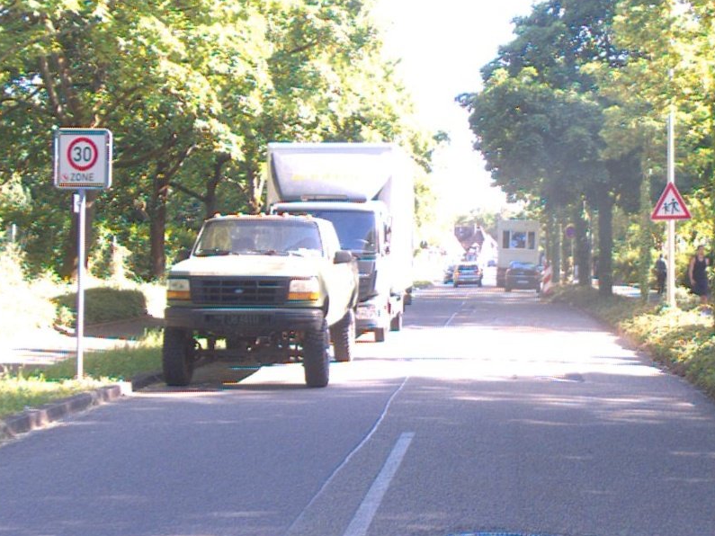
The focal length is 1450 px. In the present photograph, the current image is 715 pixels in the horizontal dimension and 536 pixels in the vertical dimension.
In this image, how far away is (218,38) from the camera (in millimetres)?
22927

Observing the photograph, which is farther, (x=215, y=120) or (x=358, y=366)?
(x=215, y=120)

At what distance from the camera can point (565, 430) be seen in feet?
44.3

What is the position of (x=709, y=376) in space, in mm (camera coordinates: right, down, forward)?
(4416, 1293, 18187)

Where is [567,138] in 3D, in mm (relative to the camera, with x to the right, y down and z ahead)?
(6289, -3694, 43479)

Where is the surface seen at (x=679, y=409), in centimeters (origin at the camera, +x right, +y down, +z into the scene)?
(349, 146, 1567)

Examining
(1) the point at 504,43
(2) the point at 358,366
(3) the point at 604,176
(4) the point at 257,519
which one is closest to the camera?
(4) the point at 257,519

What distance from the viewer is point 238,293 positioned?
17431mm

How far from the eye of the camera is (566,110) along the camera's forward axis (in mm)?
44280

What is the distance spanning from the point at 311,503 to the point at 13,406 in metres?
5.92

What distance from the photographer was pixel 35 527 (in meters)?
8.55

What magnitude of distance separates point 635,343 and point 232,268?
12.5 meters

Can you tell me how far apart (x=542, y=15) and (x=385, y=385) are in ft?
104

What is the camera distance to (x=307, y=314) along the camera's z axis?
1748cm

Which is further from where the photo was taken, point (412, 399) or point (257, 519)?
point (412, 399)

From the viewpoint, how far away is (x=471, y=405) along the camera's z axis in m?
15.5

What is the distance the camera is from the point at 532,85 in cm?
4472

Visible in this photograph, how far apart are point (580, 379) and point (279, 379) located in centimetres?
403

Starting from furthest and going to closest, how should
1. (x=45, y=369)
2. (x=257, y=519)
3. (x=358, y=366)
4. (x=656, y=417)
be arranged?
(x=358, y=366) > (x=45, y=369) > (x=656, y=417) > (x=257, y=519)

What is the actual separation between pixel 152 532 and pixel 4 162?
102 ft

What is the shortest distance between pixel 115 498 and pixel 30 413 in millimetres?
4354

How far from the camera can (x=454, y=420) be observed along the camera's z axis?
45.9ft
